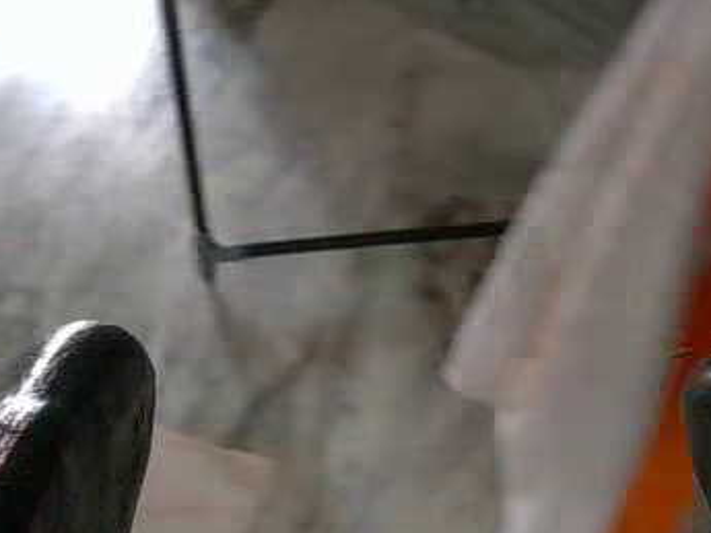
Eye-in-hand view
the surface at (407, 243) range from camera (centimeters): 101
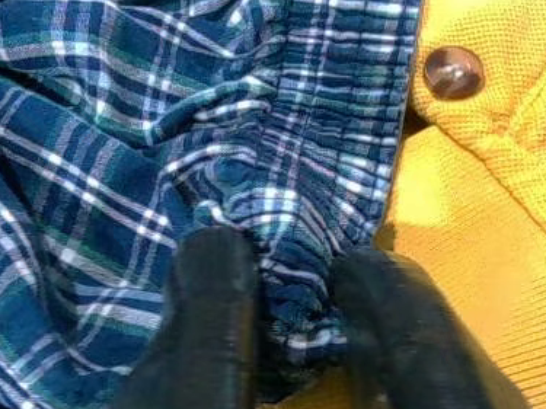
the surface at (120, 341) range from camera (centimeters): 11
